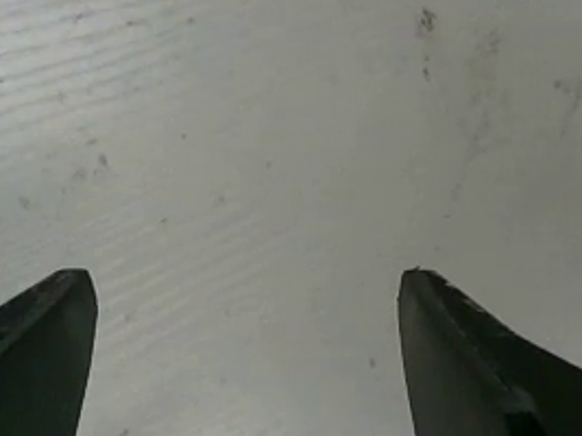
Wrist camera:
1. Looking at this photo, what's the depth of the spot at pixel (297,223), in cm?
25.1 centimetres
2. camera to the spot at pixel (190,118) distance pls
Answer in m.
0.234 metres
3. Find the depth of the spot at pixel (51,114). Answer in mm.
211 millimetres
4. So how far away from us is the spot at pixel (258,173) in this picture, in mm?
245 millimetres
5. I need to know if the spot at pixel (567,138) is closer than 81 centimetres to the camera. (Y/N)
Y
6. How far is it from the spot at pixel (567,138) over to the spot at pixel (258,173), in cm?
14.3 centimetres
